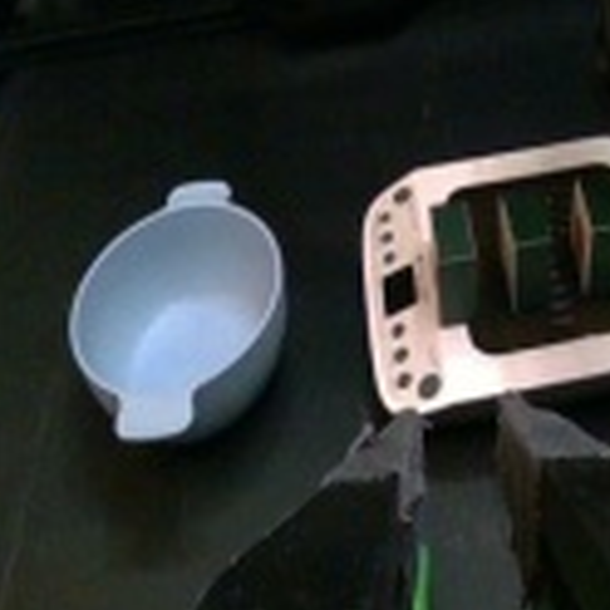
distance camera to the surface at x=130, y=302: 50 centimeters
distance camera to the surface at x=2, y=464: 48 centimeters
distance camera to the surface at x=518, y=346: 41 centimeters
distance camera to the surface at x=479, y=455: 41 centimeters
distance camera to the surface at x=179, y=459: 45 centimeters
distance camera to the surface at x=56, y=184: 64 centimeters
